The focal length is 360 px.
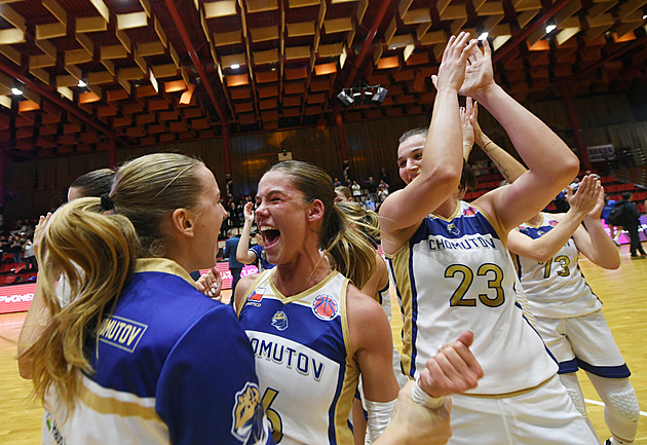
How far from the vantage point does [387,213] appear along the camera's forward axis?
1.36 metres

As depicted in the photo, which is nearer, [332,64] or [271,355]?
[271,355]

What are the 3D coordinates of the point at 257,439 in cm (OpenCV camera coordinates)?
(-12, 41, 68)

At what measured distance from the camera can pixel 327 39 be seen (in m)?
10.8

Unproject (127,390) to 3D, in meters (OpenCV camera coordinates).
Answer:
(-0.34, 0.29, 0.64)

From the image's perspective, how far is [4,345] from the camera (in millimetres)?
6527

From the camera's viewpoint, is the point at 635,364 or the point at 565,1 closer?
the point at 635,364

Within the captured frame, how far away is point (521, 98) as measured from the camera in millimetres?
15734

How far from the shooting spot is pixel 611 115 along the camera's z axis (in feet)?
57.5

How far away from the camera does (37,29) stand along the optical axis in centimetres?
759

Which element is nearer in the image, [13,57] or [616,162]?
[13,57]

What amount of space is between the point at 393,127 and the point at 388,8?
28.4 ft

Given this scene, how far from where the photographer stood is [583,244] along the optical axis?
246 cm

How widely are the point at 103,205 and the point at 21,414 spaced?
3714 millimetres

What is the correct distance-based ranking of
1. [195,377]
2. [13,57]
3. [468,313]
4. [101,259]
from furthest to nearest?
[13,57]
[468,313]
[101,259]
[195,377]

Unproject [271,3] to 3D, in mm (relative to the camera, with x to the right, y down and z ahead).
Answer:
(-1066, -4495, 7461)

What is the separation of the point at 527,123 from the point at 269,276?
1102 millimetres

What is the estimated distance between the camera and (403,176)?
1.68 metres

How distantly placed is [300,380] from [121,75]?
1099cm

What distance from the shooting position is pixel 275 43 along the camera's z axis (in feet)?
34.5

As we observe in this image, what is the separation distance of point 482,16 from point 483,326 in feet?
36.1

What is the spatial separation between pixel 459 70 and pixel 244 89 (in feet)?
38.2

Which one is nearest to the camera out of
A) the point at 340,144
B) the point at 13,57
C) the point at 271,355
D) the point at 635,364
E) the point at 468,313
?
the point at 271,355
